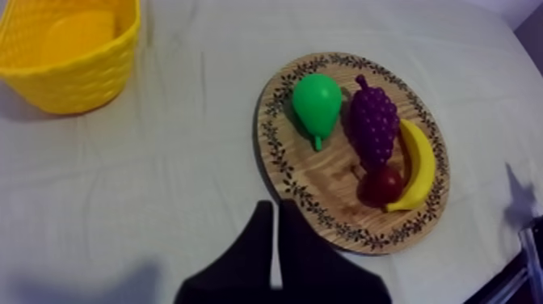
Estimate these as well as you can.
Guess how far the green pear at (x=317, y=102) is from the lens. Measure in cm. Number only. 40.1
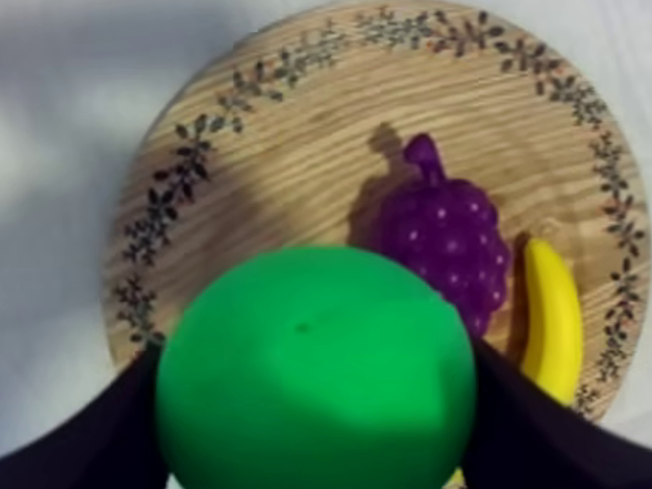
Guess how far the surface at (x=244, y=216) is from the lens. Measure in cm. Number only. 30.9
